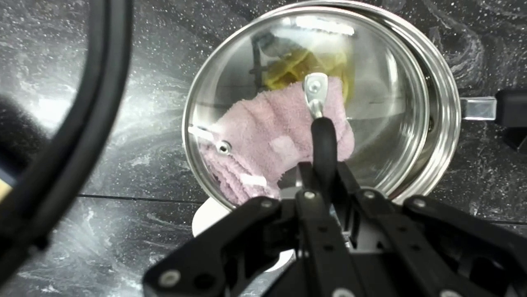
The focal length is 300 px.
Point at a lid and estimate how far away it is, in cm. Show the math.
Position in the image: (248, 119)
Edge pixels: (184, 114), (426, 94)
Apparent span = √((426 - 184)² + (114 - 94)²) = 243 px
Physical span ≈ 16.2 cm
Distance from the camera = focal length · physical span / apparent span = 300 · 16.2 / 243 = 20.0 cm
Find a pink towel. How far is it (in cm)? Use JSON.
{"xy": [264, 126], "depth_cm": 21.2}
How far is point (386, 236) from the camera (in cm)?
9.4
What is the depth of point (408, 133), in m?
0.212
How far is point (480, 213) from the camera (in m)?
0.331
